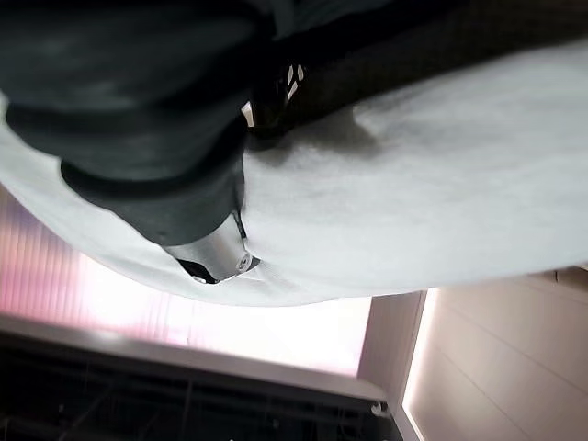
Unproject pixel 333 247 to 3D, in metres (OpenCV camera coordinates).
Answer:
(0.017, 0.004, 0.092)

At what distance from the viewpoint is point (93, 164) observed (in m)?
0.061

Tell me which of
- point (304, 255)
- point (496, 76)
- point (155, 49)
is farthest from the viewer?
point (304, 255)

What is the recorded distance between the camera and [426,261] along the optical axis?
10.1 centimetres

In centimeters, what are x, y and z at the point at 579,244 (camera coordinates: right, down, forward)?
(9.7, 0.3, 9.3)

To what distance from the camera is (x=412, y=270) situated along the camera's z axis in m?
0.105

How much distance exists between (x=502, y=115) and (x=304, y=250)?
0.061m

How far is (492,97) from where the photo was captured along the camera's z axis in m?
0.066

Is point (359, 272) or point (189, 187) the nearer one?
point (189, 187)

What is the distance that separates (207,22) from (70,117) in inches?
1.14

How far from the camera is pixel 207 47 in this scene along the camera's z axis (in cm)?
4.8

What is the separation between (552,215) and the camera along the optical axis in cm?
8.3

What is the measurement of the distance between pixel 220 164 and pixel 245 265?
0.046m

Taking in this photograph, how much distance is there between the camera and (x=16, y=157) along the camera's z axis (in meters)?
0.102

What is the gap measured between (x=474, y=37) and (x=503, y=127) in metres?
0.021

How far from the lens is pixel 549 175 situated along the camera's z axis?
0.073 m

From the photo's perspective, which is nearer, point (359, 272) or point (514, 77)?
point (514, 77)

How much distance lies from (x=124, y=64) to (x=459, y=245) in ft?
0.332

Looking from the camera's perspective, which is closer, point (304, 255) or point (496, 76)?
point (496, 76)

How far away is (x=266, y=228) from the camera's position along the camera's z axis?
0.088 metres

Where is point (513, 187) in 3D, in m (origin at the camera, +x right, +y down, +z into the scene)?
(0.062, -0.012, 0.077)

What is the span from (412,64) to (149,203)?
69 millimetres

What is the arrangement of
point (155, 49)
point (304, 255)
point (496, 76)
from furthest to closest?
point (304, 255) → point (496, 76) → point (155, 49)
